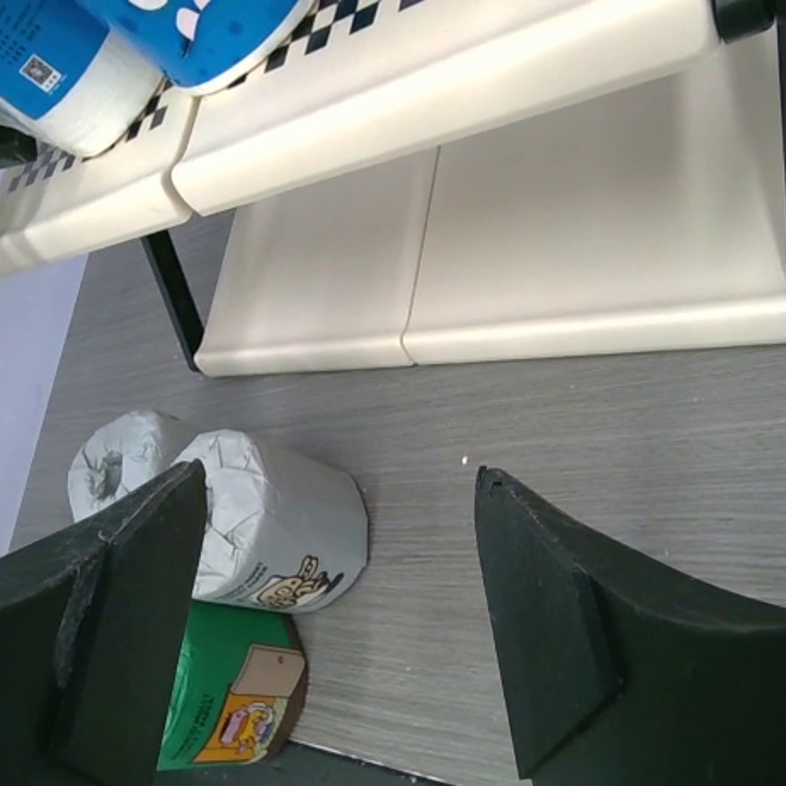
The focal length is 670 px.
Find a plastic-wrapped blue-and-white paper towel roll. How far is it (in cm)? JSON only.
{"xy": [41, 63], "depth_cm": 32.8}
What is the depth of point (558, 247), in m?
0.409
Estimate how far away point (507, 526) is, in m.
0.120
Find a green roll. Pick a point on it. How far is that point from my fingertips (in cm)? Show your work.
Where the fingertips would meet: pixel (335, 488), depth ≈ 14.9 cm
Green roll: pixel (240, 676), depth ≈ 40.2 cm
Forward = object depth - fingertip depth = 40.2 - 14.9 = 25.3 cm
Right of the fingertips ≈ -6.2 cm
Down from the fingertips ≈ 14.5 cm
Straight-line distance = √(forward² + right² + down²) = √(25.3² + (-6.2)² + 14.5²) = 29.8 cm
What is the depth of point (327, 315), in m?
0.515
